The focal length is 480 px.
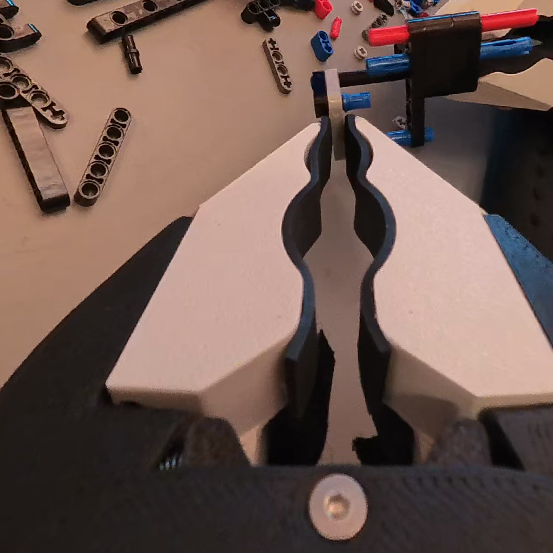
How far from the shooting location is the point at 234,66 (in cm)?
21.8

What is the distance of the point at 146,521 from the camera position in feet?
0.186

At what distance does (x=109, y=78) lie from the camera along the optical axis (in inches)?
7.43

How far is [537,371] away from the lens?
66 millimetres

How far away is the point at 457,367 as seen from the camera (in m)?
0.068
